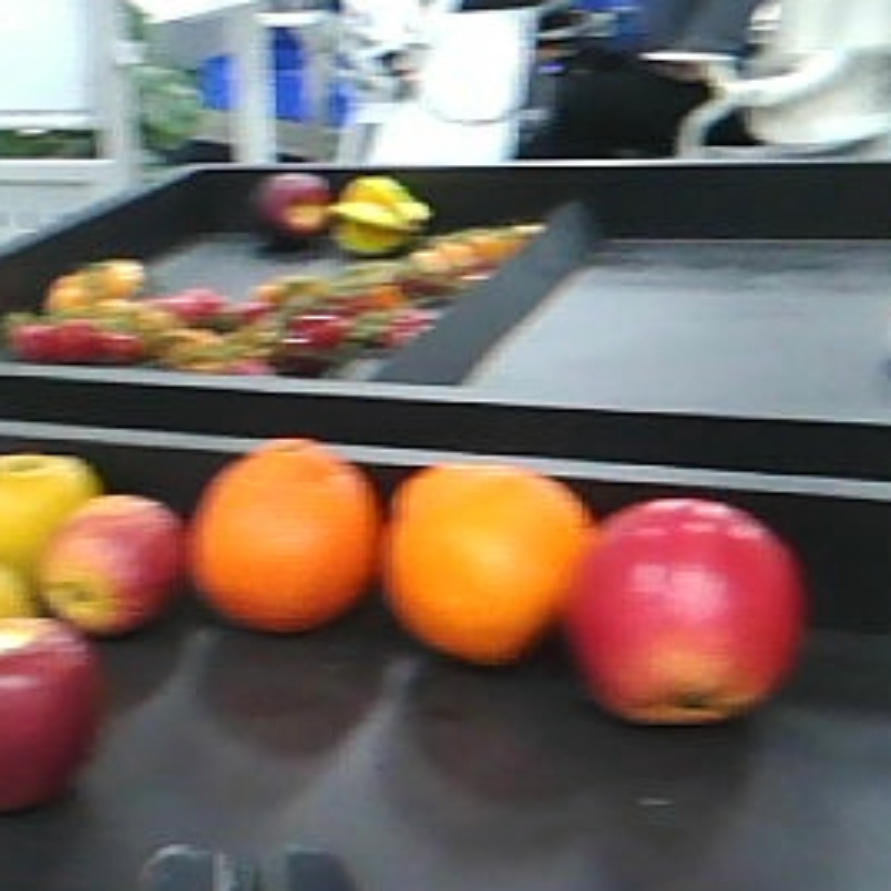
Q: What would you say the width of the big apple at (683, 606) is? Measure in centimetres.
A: Around 9.9 centimetres
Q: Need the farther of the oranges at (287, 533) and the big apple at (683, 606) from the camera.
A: The oranges
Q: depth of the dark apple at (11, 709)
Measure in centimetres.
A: Around 65.8 centimetres
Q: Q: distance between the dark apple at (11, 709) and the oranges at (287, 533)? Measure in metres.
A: Around 0.194 metres
